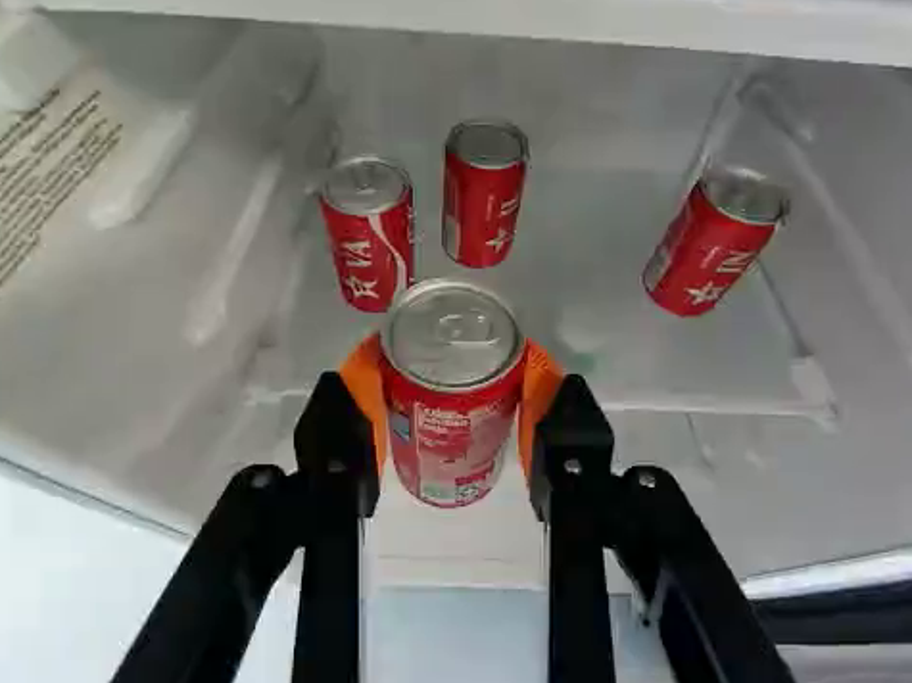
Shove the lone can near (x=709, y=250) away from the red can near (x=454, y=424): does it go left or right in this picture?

right

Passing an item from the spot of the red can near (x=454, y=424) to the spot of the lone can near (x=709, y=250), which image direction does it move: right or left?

right

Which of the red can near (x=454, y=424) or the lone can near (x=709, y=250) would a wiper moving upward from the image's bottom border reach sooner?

the red can

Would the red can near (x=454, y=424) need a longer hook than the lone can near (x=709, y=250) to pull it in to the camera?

no

